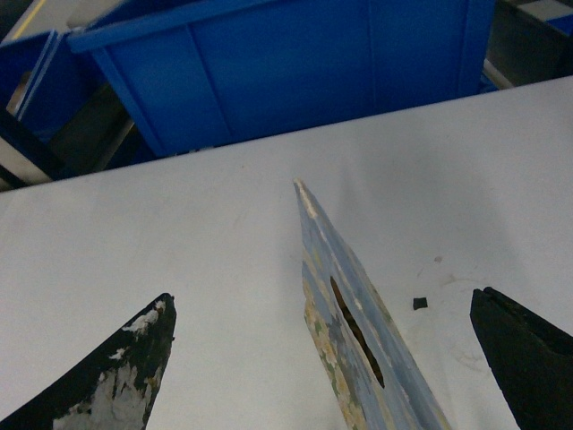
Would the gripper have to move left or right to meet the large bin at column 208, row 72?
Left.
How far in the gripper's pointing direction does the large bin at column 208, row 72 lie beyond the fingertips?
~37.4 cm.
